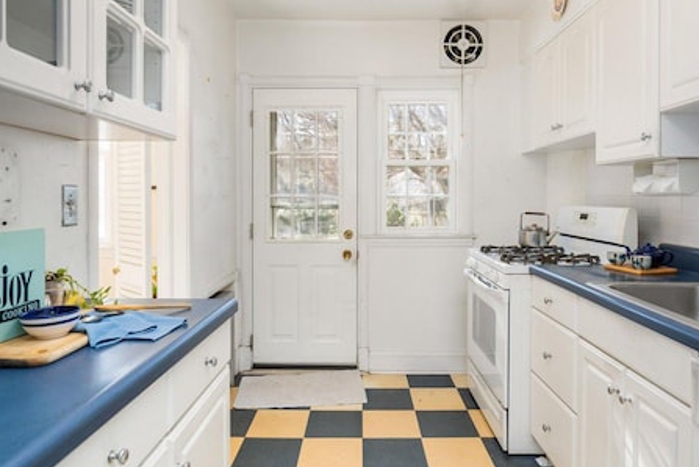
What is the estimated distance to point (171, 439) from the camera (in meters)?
1.10

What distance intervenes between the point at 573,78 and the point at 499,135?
0.88 metres

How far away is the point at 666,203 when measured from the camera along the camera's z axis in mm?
2186

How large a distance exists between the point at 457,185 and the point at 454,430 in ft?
5.46

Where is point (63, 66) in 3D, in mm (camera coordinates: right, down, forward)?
(-609, -358, 994)

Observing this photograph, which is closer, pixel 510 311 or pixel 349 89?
pixel 510 311

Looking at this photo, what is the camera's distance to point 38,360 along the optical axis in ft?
3.09

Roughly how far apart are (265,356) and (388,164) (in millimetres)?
1657

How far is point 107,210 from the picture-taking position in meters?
2.66

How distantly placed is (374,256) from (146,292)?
156 centimetres

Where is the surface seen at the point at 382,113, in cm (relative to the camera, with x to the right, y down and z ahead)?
(24, -88, 335)

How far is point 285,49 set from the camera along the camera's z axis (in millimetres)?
3303

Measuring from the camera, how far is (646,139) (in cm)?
182

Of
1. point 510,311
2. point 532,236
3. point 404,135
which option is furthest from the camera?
point 404,135

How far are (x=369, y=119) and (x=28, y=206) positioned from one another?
2359 millimetres

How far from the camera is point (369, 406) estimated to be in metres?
2.81

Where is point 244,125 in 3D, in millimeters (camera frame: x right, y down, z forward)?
(-746, -776, 3322)

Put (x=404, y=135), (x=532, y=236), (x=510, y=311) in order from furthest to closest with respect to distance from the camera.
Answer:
(x=404, y=135) → (x=532, y=236) → (x=510, y=311)

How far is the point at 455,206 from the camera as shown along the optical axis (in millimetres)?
3379

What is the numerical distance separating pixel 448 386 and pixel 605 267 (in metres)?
1.42

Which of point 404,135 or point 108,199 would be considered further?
point 404,135

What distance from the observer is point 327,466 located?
219 centimetres
